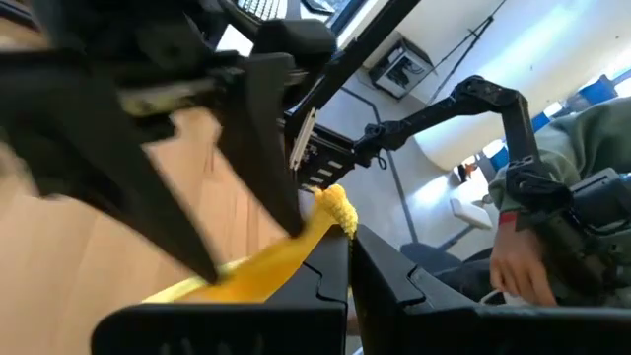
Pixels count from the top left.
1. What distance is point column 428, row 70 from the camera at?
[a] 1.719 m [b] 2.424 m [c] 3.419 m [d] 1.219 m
[c] 3.419 m
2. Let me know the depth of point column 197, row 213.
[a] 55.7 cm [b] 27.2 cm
[a] 55.7 cm
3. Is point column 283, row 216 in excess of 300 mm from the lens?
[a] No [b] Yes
[a] No
